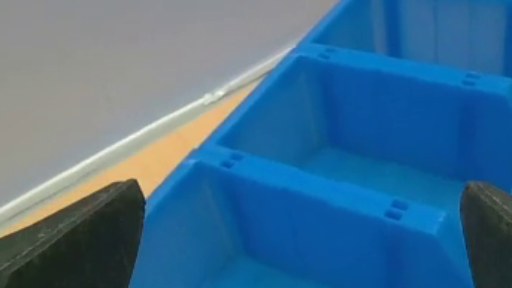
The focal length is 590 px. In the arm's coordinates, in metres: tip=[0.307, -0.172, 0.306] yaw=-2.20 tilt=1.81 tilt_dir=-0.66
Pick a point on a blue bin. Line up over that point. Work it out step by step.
Blue bin: pixel (300, 279)
Spot straight below the gripper: below the image
Gap right in the image ≈ -0.060 m
Gap up in the image ≈ 0.198 m
Image right, in the arm's axes = (cos(yaw), sin(yaw)) = (cos(-2.20), sin(-2.20)) = (-0.589, -0.808)
Image up, in the arm's axes = (-sin(yaw), cos(yaw)) = (0.808, -0.589)
Move = gap right × image right + gap up × image up = -0.060 × (-0.589, -0.808) + 0.198 × (0.808, -0.589) = (0.195, -0.068) m
Goal = tip + move = (0.307, -0.172) + (0.195, -0.068) = (0.502, -0.240) m
Length of the move = √(0.195² + (-0.068)²) = 0.207 m
Lined up to begin with (within 0.02 m)? 0.207 ≥ 0.02, so no
